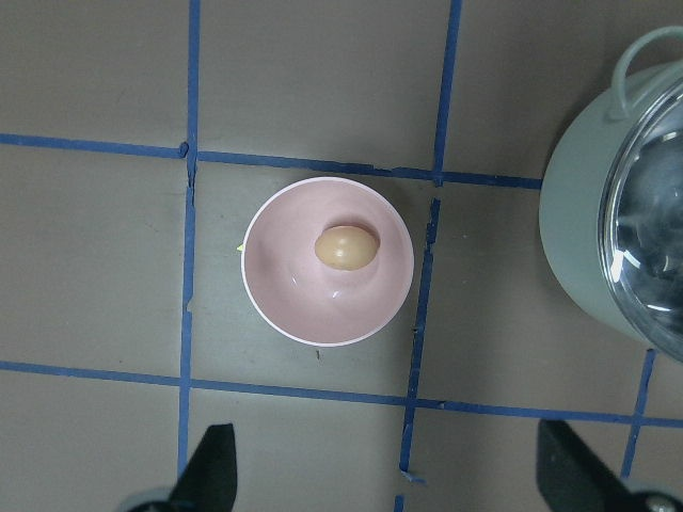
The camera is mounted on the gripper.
Q1. If we only count the gripper's forward direction, how far is the lid located at (641, 212) from the fingertips? Measure in cm.
A1. 28.7 centimeters

Q2. What's the z-distance of the pot located at (610, 213) from the camera? Measure in cm.
A2. 35.4 centimeters

Q3. Horizontal and vertical move so the jaws point at the lid located at (641, 212)? Measure in cm.
A3. right: 25.3 centimeters and up: 6.8 centimeters

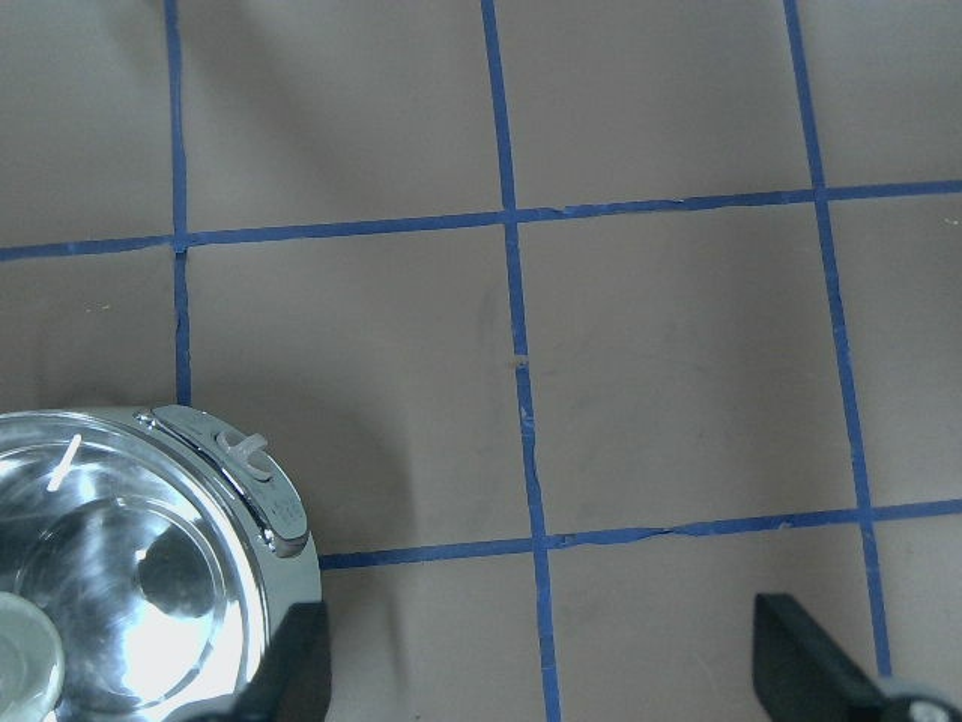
Q4. If we only count the gripper's forward direction, how far is the lid located at (117, 542) from the fingertips? Measure in cm.
A4. 27.5 centimeters

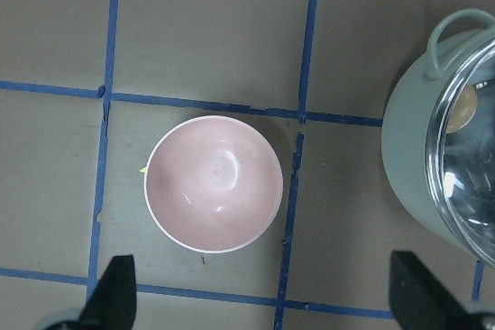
Q5. If we only count the gripper's forward direction, how far is the pot located at (429, 180) from the fingertips? Measure in cm.
A5. 22.3 centimeters

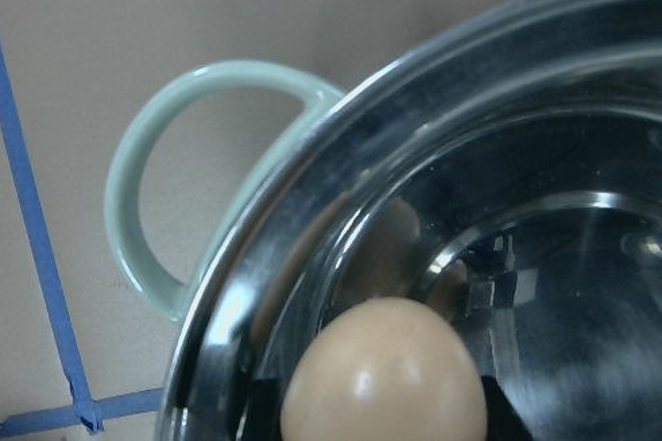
Q6. If we only count the gripper's forward direction, how far is the pot located at (538, 177) from the fingertips? Measure in cm.
A6. 4.6 centimeters

